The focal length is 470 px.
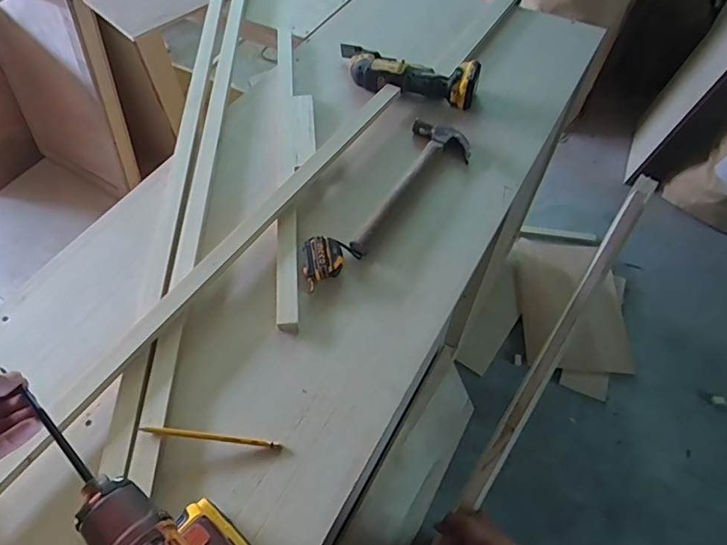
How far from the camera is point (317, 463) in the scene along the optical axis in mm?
593

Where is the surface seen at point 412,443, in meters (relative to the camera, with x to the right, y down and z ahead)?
(0.125, 0.440, 1.237)

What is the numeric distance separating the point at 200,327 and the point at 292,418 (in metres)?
0.192

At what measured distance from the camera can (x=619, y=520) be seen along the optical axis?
1372 mm

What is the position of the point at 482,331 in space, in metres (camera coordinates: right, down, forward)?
(0.400, 0.198, 1.627)

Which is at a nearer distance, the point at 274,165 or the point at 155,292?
the point at 155,292

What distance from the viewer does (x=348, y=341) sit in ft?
2.237

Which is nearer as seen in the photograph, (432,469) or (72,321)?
(72,321)

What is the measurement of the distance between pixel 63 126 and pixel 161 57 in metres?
0.558

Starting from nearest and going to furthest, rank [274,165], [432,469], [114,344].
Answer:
[114,344], [274,165], [432,469]

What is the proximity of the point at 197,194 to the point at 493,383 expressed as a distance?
44.41 inches

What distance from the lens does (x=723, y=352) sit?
5.131 ft

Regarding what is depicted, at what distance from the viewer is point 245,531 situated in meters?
0.547

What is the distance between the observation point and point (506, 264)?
5.769 feet

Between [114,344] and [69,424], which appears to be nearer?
[69,424]

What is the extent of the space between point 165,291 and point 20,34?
4.737 feet

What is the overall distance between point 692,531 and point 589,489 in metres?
0.272

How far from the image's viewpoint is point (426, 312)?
71.5 centimetres

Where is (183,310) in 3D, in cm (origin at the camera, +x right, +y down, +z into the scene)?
(-26.9, 5.6, 69.9)

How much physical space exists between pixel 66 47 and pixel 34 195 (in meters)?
0.781

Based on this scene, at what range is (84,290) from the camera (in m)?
0.730

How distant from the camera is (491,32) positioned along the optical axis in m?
1.087

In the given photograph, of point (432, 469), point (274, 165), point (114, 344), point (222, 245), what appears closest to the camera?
point (114, 344)
